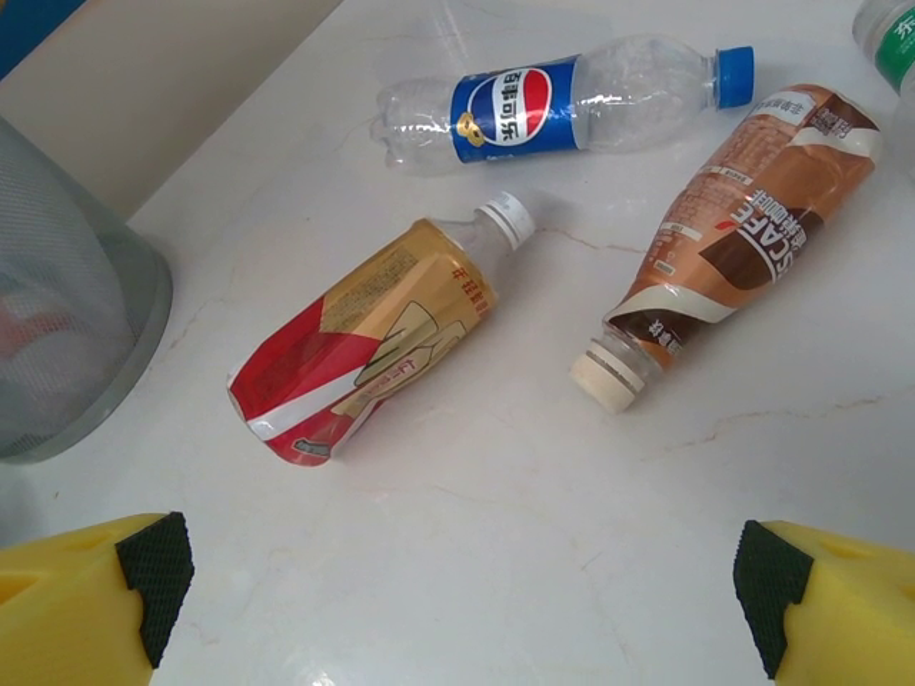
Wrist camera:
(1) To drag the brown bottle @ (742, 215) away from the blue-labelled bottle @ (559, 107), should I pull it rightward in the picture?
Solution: yes
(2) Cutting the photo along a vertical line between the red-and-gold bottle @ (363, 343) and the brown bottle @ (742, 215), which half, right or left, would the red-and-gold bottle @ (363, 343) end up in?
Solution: left
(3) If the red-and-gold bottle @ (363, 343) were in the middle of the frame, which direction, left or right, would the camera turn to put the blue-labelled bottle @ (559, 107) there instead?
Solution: right
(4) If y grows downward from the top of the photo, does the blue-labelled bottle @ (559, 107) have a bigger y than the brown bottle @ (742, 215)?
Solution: no
